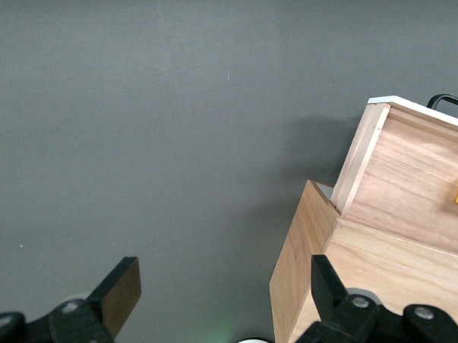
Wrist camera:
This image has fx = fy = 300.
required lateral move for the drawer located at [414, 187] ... right
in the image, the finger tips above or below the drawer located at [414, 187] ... below
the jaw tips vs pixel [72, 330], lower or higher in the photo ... higher
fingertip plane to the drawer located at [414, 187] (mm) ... 305
